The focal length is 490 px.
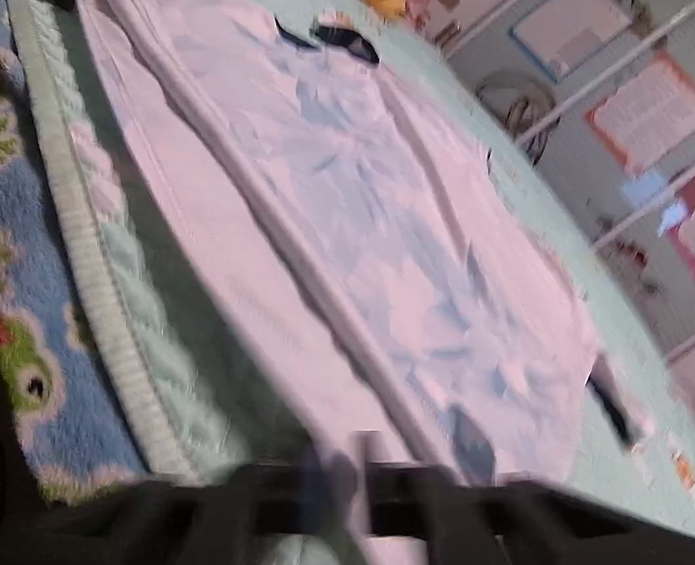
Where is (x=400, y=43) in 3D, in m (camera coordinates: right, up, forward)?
(0.138, 0.626, 1.173)

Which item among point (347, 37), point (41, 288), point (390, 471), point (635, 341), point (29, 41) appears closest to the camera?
point (390, 471)

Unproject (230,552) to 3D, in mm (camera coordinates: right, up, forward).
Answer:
(-16, -37, 59)

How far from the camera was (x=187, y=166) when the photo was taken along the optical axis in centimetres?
20.0

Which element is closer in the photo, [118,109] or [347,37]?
[118,109]

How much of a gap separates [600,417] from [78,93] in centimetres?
51.9

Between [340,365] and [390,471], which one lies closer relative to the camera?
[390,471]

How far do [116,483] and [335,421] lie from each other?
7.7 cm

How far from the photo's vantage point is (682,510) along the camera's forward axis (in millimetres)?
564

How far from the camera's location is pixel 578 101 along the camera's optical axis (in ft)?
7.310

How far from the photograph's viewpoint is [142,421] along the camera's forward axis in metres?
0.130

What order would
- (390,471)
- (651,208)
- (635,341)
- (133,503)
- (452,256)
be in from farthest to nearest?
(651,208), (635,341), (452,256), (390,471), (133,503)

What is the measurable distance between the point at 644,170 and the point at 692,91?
530mm

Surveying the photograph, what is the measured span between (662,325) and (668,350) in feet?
0.422

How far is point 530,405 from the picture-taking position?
1.019ft

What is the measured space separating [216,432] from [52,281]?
72 millimetres

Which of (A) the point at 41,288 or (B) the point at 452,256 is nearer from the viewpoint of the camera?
(A) the point at 41,288

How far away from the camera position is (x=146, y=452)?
0.126 m

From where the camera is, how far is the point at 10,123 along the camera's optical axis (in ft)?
0.518

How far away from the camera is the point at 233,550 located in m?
0.060

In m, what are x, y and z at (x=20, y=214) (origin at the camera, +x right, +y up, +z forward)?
(-0.114, 0.026, 0.143)

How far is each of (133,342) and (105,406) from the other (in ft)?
0.073

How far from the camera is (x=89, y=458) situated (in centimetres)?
11.8
